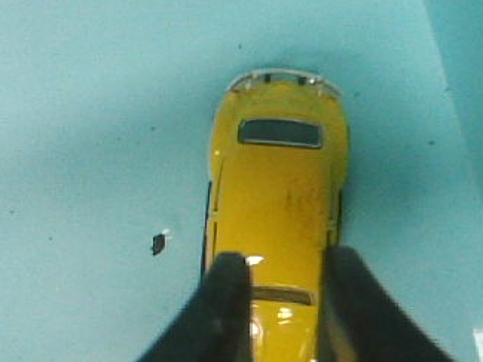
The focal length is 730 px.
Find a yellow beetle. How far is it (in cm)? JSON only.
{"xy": [275, 190], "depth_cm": 22.2}
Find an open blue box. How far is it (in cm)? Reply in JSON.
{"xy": [31, 101], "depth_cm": 26.3}
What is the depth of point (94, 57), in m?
0.264
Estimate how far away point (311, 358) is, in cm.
21.4
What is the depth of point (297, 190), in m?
0.221
